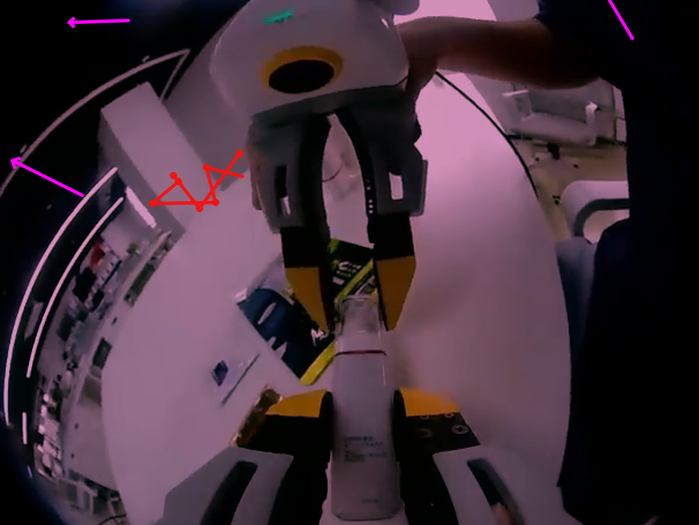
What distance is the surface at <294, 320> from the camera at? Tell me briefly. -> 192 millimeters or so.
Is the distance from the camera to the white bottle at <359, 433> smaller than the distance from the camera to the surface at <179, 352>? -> yep
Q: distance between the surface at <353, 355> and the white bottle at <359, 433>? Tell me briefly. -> Just about 39 millimeters.
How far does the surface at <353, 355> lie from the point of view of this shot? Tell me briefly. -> 112 millimeters.
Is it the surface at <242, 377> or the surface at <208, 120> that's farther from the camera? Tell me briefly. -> The surface at <208, 120> is further.
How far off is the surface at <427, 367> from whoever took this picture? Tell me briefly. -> Approximately 121 millimeters.
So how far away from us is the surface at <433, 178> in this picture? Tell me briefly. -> Approximately 253 millimeters.
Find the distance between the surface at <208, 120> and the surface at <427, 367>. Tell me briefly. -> Straight line: 3393 millimeters.
